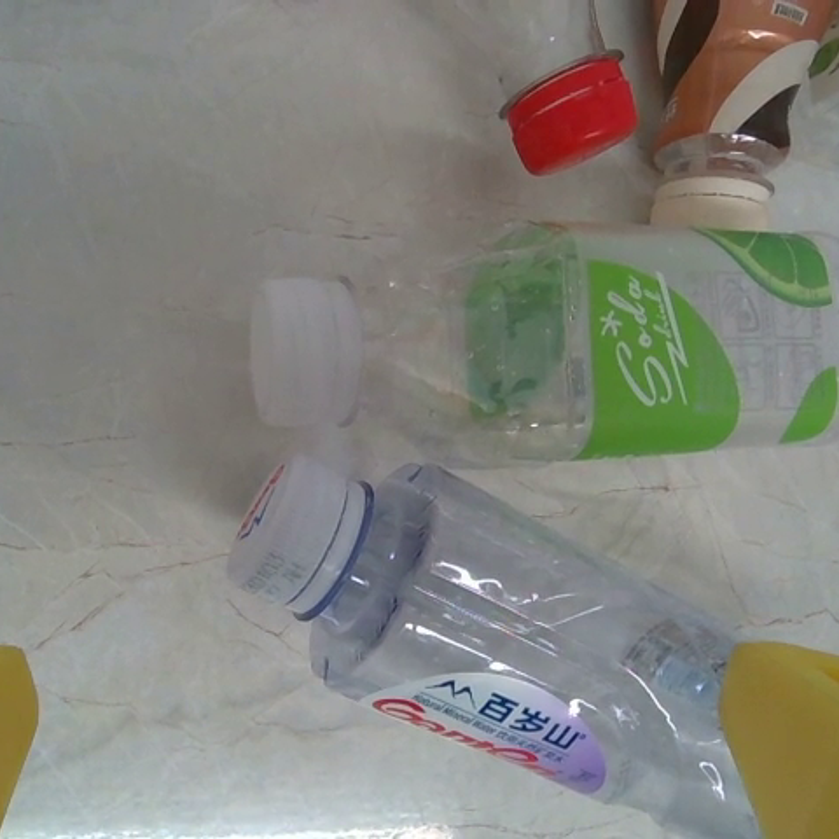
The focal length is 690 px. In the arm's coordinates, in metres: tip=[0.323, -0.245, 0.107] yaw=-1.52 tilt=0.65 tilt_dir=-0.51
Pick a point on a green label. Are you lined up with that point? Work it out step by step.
Green label: at (666, 388)
Spot straight below the gripper: (281, 613)
Gap right in the image: about 0.078 m
Gap up in the image: about 0.046 m
Image right, in the arm's axes = (cos(yaw), sin(yaw)) = (cos(-1.52), sin(-1.52)) = (0.051, -0.999)
Image up, in the arm's axes = (-sin(yaw), cos(yaw)) = (0.999, 0.051)
Move = gap right * image right + gap up * image up = 0.078 * (0.051, -0.999) + 0.046 * (0.999, 0.051) = (0.050, -0.076) m
Goal = tip + move = (0.323, -0.245) + (0.050, -0.076) = (0.373, -0.321) m
Length of the move = sqrt(0.050^2 + (-0.076)^2) = 0.091 m
Lined up (within 0.02 m)? 0.091 >= 0.02, so no
